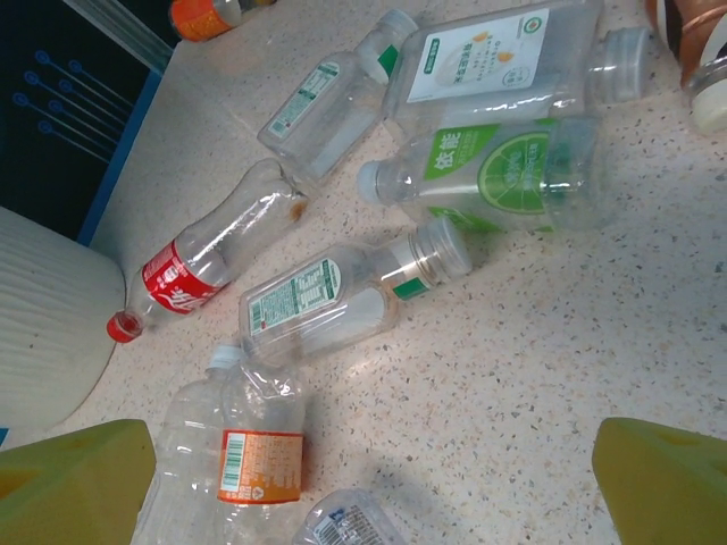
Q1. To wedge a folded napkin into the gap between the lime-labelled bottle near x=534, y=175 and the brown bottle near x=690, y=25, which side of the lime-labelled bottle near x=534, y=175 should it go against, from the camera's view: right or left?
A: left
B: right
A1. B

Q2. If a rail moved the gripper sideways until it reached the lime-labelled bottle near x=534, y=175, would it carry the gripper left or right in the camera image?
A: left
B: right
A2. B

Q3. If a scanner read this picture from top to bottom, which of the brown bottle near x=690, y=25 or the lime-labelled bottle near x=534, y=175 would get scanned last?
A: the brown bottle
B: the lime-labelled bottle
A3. B

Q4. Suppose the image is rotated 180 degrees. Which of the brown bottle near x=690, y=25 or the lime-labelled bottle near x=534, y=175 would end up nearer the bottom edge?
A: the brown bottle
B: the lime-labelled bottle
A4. A

